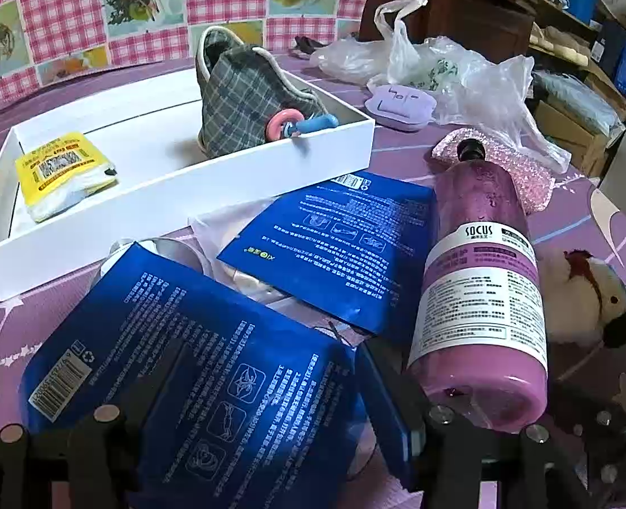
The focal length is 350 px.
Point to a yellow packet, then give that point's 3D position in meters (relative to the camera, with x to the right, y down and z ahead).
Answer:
(62,172), at (-0.165, -0.056, 0.181)

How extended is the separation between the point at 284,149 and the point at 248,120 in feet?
0.093

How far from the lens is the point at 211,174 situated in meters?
0.178

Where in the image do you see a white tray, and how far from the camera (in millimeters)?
(175, 177), 166 millimeters

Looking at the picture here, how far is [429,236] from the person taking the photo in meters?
0.203

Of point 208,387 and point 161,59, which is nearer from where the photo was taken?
point 208,387

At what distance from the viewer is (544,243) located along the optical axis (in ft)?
0.704

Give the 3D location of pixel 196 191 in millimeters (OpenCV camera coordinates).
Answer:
(-63, -35, 180)

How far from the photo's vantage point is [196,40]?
0.439 m

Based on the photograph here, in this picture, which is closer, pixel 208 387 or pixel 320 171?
pixel 208 387

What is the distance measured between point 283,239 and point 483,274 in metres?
0.103

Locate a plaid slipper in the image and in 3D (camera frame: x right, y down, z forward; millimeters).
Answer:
(248, 104), at (-32, -80, 169)

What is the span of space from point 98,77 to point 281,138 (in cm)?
40.8

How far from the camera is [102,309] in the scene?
12.3 cm

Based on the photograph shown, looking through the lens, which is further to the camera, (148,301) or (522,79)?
(522,79)

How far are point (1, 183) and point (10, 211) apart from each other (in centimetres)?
2.4

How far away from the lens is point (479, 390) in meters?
0.094

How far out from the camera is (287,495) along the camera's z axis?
0.332ft

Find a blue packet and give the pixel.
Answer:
[209, 386]

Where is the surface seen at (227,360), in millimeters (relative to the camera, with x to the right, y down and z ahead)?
(-32, 41, 125)

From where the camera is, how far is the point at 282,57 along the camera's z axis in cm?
45.5

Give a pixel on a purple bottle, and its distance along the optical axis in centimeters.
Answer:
(480,285), 11.1 centimeters
